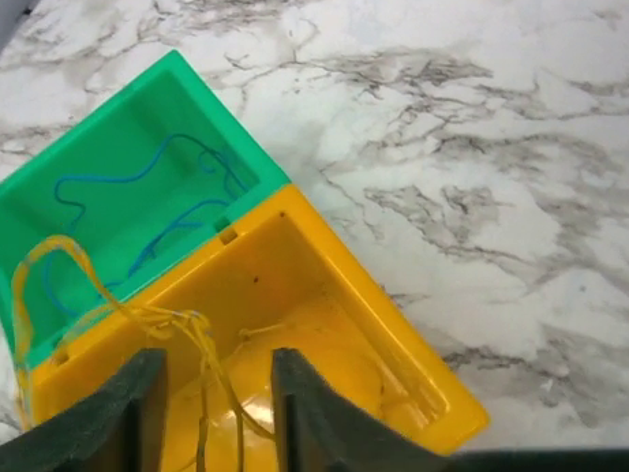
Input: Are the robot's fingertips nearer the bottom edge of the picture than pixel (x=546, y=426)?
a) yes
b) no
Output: b)
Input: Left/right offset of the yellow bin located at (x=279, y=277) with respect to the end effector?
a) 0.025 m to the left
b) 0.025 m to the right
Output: b)
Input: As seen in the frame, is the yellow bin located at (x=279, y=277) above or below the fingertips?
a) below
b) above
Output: b)
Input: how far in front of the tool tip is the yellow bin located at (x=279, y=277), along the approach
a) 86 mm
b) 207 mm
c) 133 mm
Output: a)
